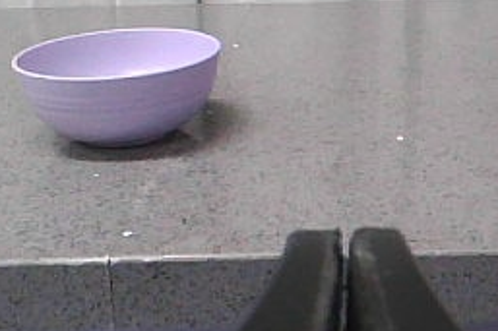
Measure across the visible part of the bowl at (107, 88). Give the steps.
Physical size: about 11.3 cm
Edge pixels: (25, 93), (211, 82)
Apparent size = sqrt((211 - 25)^2 + (93 - 82)^2) = 186 px
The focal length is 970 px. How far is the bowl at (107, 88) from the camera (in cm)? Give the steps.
Depth = focal length * physical size / apparent size = 970 * 11.3 / 186 = 58.9 cm
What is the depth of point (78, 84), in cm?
57.7
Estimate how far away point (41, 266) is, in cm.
47.4
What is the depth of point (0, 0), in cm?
110.7
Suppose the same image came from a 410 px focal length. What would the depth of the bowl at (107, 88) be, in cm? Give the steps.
Depth = focal length * physical size / apparent size = 410 * 11.3 / 186 = 24.9 cm
